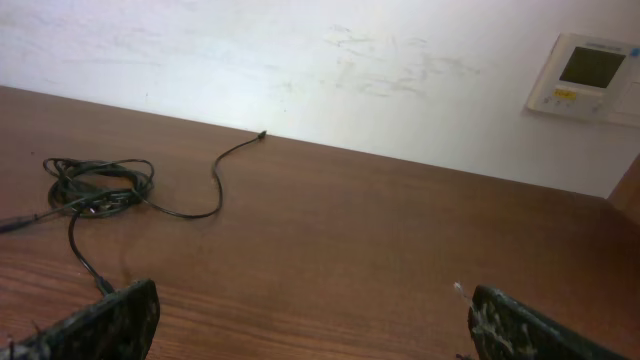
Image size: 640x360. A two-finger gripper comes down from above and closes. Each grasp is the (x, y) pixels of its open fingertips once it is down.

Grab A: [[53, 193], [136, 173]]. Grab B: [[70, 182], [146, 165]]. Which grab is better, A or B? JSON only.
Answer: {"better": "A", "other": "finger_hits_object"}

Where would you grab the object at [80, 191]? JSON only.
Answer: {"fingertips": [[41, 200], [115, 186]]}

